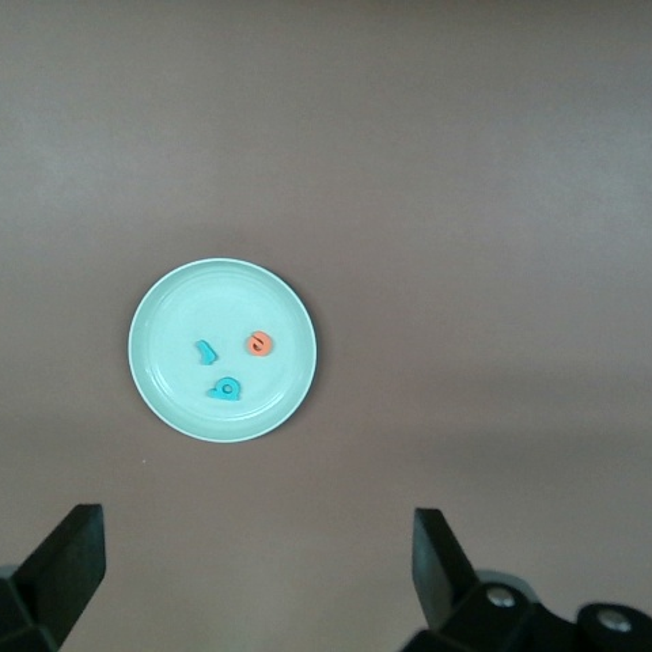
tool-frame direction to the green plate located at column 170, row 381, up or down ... down
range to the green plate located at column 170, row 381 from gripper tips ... 43.7 cm
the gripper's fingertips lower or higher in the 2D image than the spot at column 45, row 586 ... higher
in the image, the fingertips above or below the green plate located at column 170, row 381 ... below
